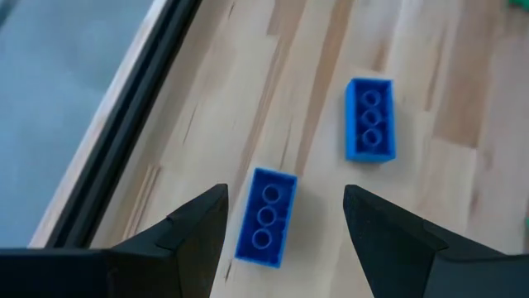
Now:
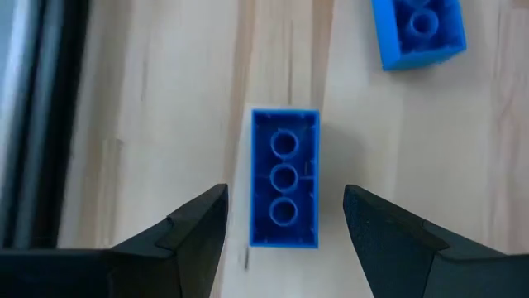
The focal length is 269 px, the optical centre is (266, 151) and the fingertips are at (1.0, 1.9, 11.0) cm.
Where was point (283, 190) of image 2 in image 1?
[265, 224]
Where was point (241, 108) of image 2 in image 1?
[248, 164]
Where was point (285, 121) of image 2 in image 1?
[275, 179]
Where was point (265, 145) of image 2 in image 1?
[258, 192]
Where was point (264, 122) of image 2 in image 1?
[261, 177]
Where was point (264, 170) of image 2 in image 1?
[254, 209]
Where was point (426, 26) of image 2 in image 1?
[374, 139]
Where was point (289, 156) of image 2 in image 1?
[273, 203]
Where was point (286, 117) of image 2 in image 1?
[276, 176]
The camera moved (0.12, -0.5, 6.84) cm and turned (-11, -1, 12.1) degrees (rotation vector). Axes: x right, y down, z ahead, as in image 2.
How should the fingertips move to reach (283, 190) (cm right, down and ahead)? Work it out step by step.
Match in image 1: (265, 224)
Lens distortion: small
With the camera's turn undone = (265, 224) rotated by (11, 1, -12.1) degrees = (279, 169)
Disparity in y = 169 − 190 = -21 px
Pixels from centre = 169 − 151 = 18 px
Depth = (focal length × move down − pixels from centre × move ahead) / disparity = (269 × (-0.5) − 18 × 6.84) / (-21) = (-134.5 − 123.12) / (-21) = -257.62 / (-21) = 12.3 cm
Right of the camera = (x − centre x) × depth / focal length = (283 − 266) × 12.3 / 269 = 0.8 cm
Down from the camera = (y − centre y) × depth / focal length = (190 − 151) × 12.3 / 269 = 1.8 cm
Offset = (right, down, depth) − fingertips = (0.8, 1.8, 12.3) − (1.0, 1.9, 11.0) = (-0.2, -0.1, 1.3) cm
Between the fingers? maybe
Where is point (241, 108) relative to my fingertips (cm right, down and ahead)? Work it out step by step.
Match in image 1: (248, 164)
Lens distortion: small
With the camera's turn undone = (248, 164) rotated by (11, 1, -12.1) degrees = (250, 116)
Disparity in x = 250 − 241 = 9 px, too small to triangulate
Depth by eye ≈ 15.1 cm
Right of the camera = (x − centre x) × depth / focal length = (241 − 266) × 15.1 / 269 = -1.4 cm
Down from the camera = (y − centre y) × depth / focal length = (108 − 151) × 15.1 / 269 = -2.4 cm
Offset = (right, down, depth) − fingertips = (-1.4, -2.4, 15.1) − (1.0, 1.9, 11.0) = (-2.4, -4.3, 4.1) cm
Between the fingers? no
